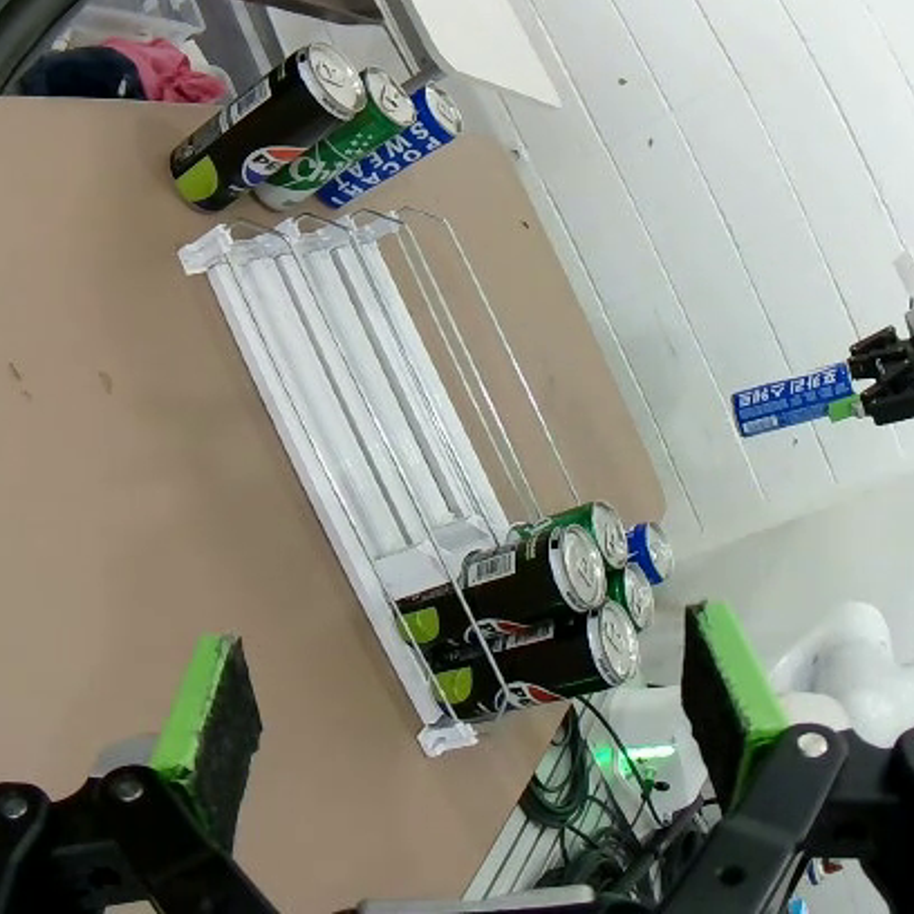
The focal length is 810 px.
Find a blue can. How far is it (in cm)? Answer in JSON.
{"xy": [435, 128], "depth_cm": 60.9}
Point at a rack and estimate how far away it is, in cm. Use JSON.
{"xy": [310, 296], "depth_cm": 58.9}
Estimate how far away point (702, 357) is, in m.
2.074
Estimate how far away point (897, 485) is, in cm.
190.8
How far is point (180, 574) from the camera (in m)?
0.407
